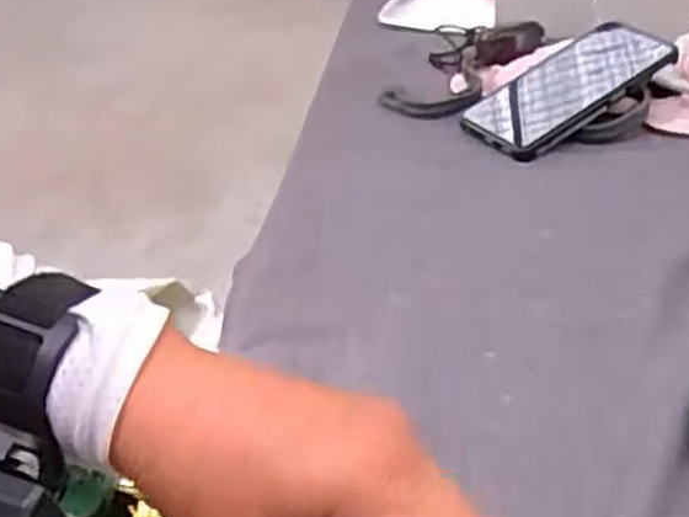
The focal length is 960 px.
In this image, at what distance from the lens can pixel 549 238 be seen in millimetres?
584

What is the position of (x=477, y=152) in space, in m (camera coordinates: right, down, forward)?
(0.096, -0.076, 0.685)

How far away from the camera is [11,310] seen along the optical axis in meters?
0.305

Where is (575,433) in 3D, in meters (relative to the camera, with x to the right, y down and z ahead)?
(0.107, 0.081, 0.436)

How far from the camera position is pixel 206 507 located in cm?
28.7

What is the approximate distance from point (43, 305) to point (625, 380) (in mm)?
281

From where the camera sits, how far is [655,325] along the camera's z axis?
19.48 inches

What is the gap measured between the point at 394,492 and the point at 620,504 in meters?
0.156

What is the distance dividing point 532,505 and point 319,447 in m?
0.152

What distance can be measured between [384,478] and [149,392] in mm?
75

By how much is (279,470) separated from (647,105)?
0.524m

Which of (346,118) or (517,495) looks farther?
(346,118)

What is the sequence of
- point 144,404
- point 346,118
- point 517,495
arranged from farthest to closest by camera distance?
point 346,118, point 517,495, point 144,404

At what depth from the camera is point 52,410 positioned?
0.297 meters

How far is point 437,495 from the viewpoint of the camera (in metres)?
0.286

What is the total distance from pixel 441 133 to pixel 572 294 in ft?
0.787

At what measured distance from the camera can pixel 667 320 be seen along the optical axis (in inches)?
19.50

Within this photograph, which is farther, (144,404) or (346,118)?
(346,118)

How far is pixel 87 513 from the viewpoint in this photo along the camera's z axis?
712mm

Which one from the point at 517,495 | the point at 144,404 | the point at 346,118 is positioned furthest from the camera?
the point at 346,118

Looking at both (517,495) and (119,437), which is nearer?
(119,437)

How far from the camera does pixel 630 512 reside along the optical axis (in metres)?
0.391

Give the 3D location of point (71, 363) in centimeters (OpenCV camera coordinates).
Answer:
(-8.2, 3.2, 29.6)
